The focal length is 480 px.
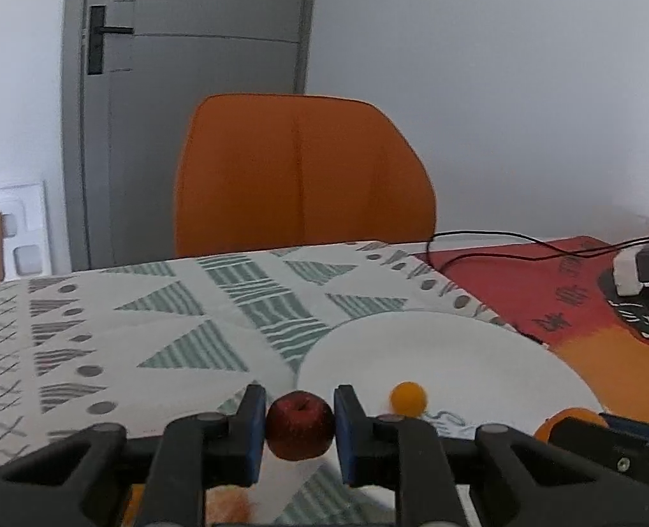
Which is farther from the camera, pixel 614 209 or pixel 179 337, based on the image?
pixel 614 209

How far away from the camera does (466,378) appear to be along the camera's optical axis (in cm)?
33.1

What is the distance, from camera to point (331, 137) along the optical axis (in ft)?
2.694

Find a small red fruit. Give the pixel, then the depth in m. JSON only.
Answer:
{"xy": [299, 425], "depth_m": 0.121}

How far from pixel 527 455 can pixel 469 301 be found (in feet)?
1.201

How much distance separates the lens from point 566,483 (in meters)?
0.075

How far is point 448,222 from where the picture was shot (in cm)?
117.6

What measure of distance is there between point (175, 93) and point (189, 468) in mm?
1616

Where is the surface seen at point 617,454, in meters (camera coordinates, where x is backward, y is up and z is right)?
(-0.133, -0.065, 0.103)

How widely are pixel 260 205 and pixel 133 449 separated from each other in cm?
67.4

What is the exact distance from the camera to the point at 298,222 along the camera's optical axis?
810 mm

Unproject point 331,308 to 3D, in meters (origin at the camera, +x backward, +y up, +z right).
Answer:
(-0.425, -0.040, 0.007)

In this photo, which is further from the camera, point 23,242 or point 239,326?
point 23,242

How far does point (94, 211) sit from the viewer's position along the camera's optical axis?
1498 mm

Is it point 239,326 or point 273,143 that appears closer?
point 239,326

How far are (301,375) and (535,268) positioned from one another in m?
0.442

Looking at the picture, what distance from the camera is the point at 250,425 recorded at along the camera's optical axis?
0.105 metres

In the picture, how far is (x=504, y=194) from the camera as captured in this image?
1.004 metres
